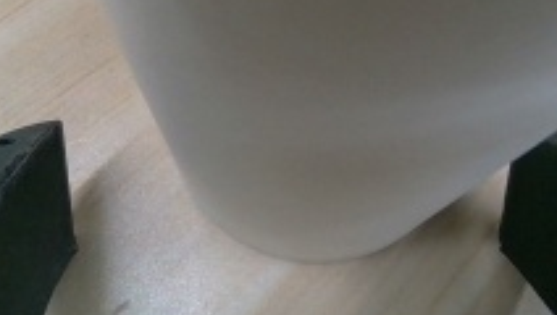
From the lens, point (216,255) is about 0.11 m away.
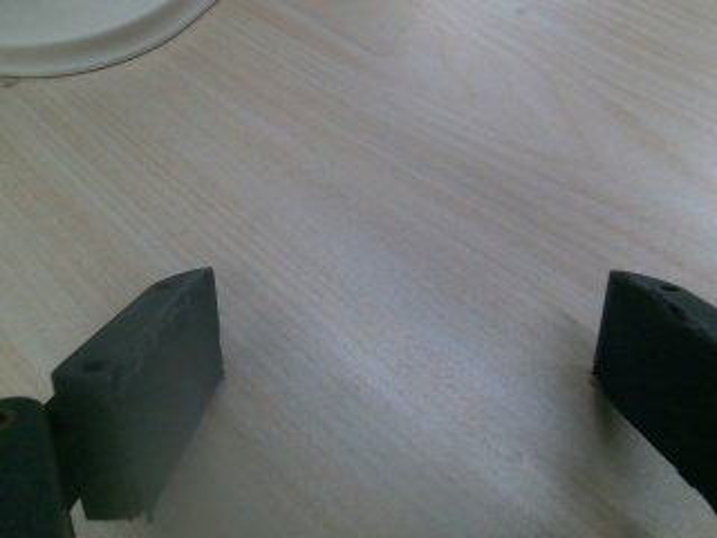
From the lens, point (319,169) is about 0.13 m away.
